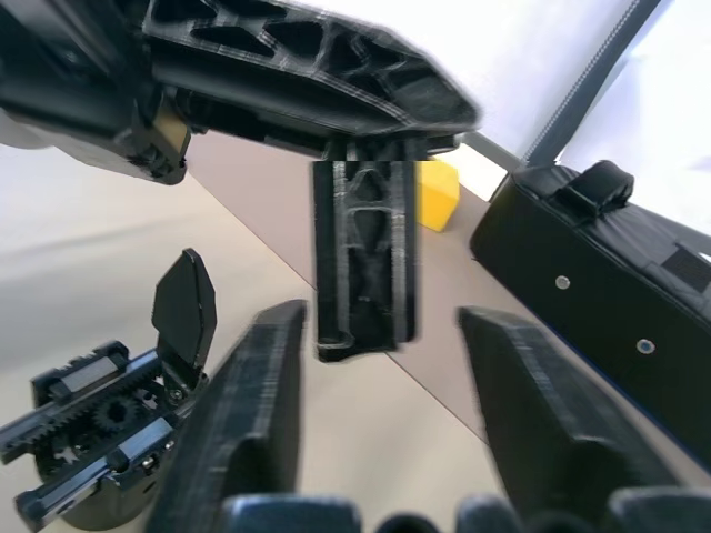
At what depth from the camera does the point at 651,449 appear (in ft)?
0.198

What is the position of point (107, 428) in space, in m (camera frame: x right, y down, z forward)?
(-0.096, 0.064, 0.164)

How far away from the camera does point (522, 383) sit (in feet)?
0.231

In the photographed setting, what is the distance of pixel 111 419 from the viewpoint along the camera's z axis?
168 mm

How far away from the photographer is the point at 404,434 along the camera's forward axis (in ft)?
0.900

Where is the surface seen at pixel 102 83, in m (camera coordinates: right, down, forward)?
(-0.052, -0.036, 0.087)

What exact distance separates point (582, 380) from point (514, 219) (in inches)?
13.61

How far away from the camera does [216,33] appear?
0.084 m

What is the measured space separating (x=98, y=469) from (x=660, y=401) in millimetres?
377

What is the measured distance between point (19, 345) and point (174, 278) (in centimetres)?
13.8

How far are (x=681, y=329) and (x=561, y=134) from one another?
0.415 metres

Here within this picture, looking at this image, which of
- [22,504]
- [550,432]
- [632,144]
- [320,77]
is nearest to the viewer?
[550,432]

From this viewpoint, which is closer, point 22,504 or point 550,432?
point 550,432

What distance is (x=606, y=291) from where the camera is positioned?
0.344 metres

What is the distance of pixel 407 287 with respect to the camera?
3.98 inches

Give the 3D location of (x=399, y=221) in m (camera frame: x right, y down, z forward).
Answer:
(0.010, -0.009, 0.098)

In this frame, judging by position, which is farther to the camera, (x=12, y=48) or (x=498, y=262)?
(x=498, y=262)

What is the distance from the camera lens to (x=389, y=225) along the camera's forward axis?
3.87 inches

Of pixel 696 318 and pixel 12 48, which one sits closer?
pixel 12 48

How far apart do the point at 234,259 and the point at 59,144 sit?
240 mm

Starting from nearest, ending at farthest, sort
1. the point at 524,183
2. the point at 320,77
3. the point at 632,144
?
the point at 320,77
the point at 524,183
the point at 632,144

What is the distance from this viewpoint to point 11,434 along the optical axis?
147 millimetres

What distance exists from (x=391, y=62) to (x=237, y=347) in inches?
2.54
